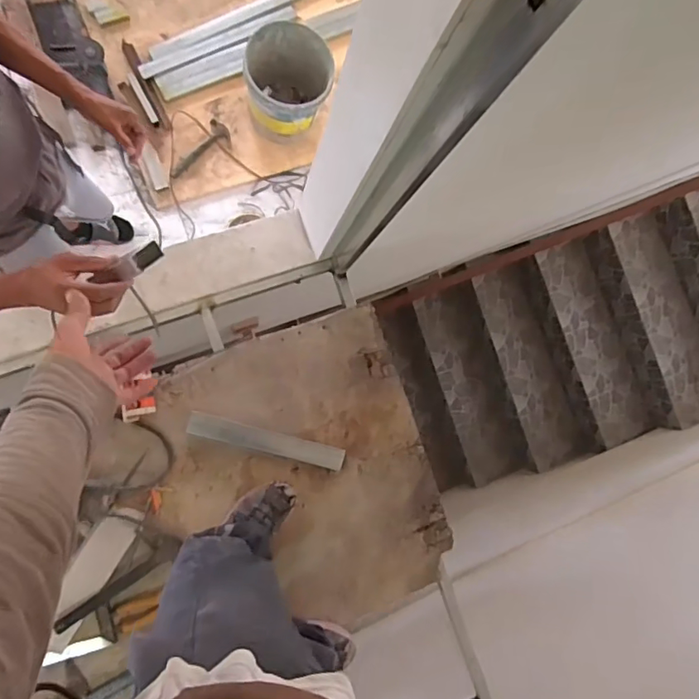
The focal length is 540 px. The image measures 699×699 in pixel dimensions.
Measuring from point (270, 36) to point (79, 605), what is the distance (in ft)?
5.437

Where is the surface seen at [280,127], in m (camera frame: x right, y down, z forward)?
(-0.243, -0.782, 1.881)

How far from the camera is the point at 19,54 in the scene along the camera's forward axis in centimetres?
91.7

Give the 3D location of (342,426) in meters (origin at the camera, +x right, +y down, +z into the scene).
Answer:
(-0.016, 0.175, 1.221)

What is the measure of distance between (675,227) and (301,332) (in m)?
1.854

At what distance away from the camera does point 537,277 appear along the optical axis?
2498mm

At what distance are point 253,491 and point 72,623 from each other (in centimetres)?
42.1

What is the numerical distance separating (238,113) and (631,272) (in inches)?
68.03

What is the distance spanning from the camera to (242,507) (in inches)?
44.23

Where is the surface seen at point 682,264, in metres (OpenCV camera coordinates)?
(1.387, -0.354, 2.233)

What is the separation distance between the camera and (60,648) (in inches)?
40.75

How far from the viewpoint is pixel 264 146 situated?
1.889 m

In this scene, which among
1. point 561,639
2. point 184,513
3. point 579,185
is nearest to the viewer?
point 184,513

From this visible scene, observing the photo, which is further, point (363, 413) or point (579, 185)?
point (579, 185)

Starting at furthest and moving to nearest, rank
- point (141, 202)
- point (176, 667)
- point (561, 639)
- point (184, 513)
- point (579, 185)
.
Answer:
point (579, 185)
point (141, 202)
point (561, 639)
point (184, 513)
point (176, 667)

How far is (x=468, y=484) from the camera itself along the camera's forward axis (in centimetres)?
271.4

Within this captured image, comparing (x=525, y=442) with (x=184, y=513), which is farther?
(x=525, y=442)

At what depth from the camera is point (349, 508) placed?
1.214 meters

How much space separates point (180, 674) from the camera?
17.20 inches

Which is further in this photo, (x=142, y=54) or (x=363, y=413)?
(x=142, y=54)

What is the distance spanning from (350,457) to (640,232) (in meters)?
1.802

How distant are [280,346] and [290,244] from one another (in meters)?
0.253

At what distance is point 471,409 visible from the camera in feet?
8.623
